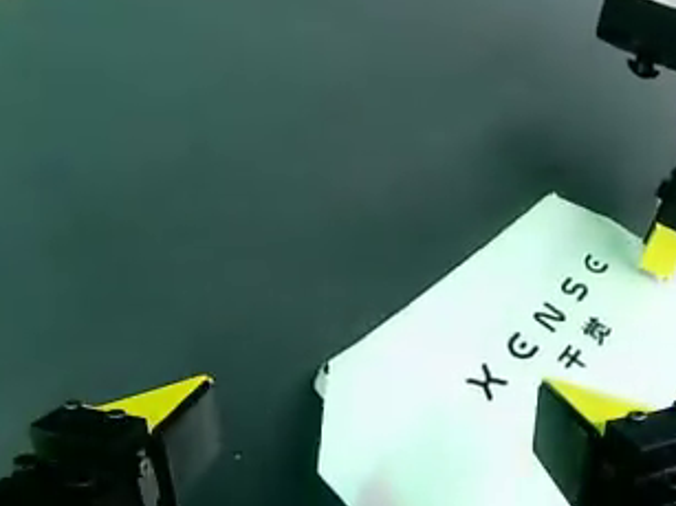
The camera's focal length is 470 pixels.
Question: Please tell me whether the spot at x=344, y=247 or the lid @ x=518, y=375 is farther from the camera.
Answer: I think the spot at x=344, y=247.

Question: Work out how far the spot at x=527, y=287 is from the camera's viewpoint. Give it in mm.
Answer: 271 mm or so.

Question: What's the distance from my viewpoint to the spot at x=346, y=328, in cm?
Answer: The spot at x=346, y=328 sits about 26.7 cm away.

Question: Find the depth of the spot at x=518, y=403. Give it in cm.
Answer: I'd say 23.3 cm.

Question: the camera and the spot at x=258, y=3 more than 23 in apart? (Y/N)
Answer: N

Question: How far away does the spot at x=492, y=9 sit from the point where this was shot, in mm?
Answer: Depth: 442 mm.

